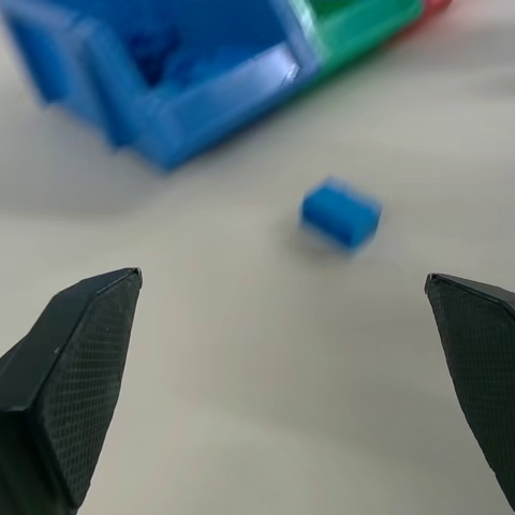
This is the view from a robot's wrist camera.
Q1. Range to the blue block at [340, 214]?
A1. 0.189 m

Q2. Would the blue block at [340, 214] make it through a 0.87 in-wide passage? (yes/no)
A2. no

